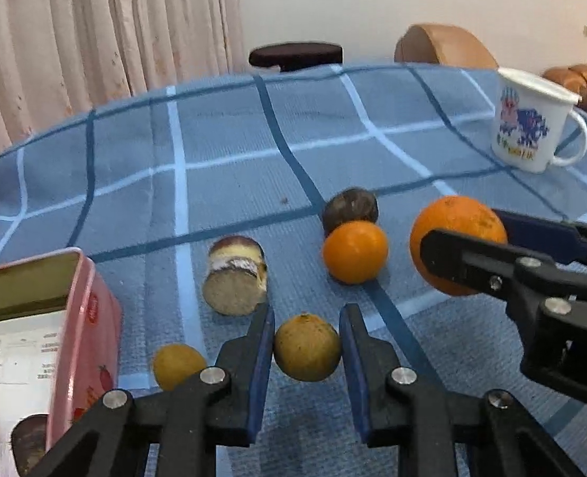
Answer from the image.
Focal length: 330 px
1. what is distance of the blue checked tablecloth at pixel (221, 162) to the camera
Approx. 30.2cm.
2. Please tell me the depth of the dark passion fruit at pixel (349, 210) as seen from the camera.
Approx. 20.5cm.
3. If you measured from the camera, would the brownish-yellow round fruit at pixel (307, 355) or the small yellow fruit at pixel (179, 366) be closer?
The brownish-yellow round fruit.
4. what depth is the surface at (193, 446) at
Approx. 5.6cm.
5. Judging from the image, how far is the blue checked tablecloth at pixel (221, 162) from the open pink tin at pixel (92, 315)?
Approx. 20.1cm.
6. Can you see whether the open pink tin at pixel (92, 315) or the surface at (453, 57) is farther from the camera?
The surface at (453, 57).
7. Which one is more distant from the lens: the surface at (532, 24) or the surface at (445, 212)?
The surface at (532, 24).
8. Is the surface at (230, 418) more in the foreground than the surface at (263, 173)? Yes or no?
Yes.
